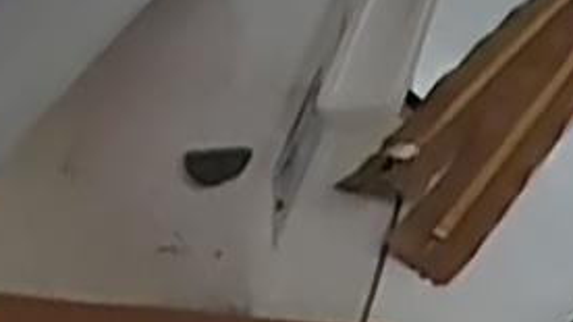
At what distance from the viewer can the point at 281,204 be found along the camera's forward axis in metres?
0.40

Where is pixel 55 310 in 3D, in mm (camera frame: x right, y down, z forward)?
(-63, 41, 375)

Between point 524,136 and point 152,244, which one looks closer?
point 152,244

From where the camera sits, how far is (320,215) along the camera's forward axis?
1.443ft

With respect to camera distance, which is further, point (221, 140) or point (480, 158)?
point (480, 158)

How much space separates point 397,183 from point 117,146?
5.23 inches

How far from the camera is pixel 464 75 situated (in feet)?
1.64

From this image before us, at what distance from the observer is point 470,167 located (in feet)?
1.48

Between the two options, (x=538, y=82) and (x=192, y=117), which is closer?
(x=192, y=117)

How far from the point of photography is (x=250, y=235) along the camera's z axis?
383 mm

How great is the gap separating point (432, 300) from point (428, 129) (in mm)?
84

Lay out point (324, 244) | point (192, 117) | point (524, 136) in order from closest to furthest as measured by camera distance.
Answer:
point (192, 117)
point (324, 244)
point (524, 136)

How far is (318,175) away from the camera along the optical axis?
0.45 metres

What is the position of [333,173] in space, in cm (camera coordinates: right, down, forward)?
(1.6, 0.4, 45.7)

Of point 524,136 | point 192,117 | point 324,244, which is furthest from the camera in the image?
point 524,136

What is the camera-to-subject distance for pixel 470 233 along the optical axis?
43.6cm

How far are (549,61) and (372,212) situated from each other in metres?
0.11

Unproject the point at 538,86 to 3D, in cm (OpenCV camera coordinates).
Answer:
(9.3, -2.8, 49.4)

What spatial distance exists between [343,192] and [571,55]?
0.12m

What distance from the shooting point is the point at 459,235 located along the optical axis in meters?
0.43

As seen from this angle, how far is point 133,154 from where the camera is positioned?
34.2 centimetres

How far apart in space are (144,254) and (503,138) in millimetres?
157
